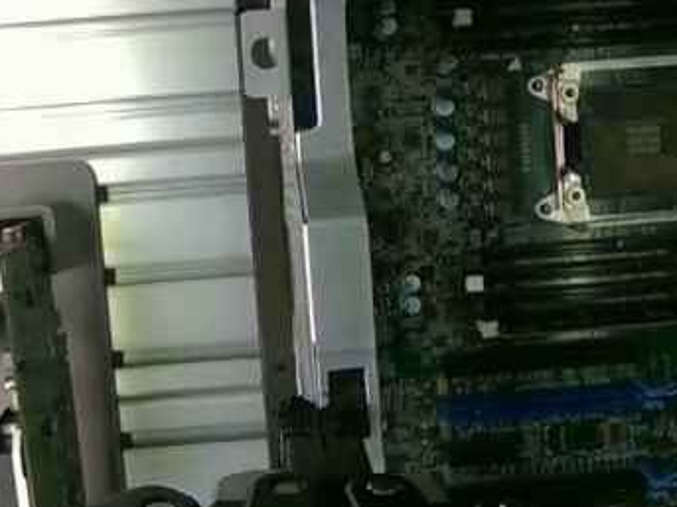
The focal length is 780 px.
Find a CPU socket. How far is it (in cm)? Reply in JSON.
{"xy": [640, 121], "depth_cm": 35.2}
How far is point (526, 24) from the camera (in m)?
0.349
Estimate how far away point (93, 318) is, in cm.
36.8
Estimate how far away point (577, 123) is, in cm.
35.1
